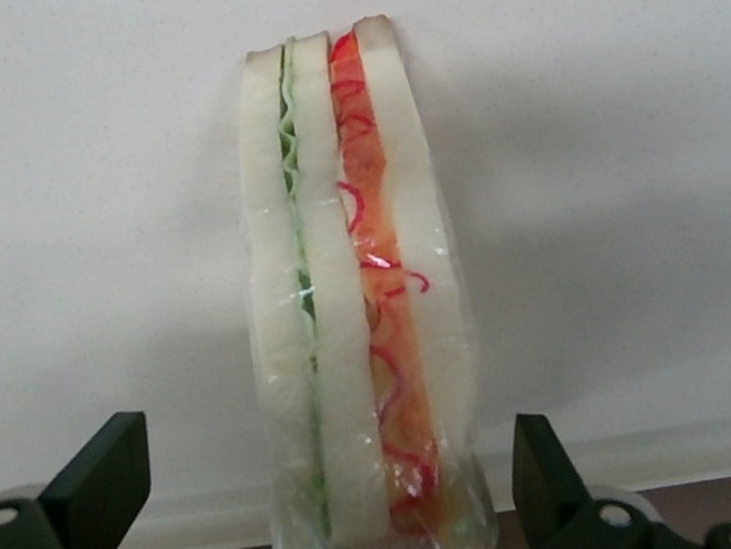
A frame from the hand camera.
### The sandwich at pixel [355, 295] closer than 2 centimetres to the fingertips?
No.

